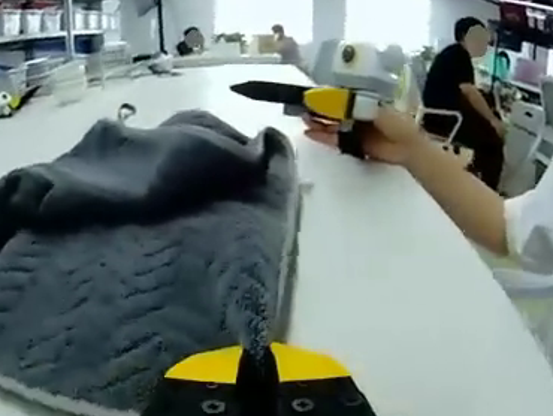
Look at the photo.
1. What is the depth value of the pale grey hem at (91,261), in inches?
6.6
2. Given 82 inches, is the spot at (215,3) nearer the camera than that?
No
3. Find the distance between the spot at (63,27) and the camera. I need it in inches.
94.7
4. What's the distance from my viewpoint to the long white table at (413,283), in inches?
7.5
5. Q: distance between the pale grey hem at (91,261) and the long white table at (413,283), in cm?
20.2
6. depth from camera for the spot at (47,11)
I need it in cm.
205.4
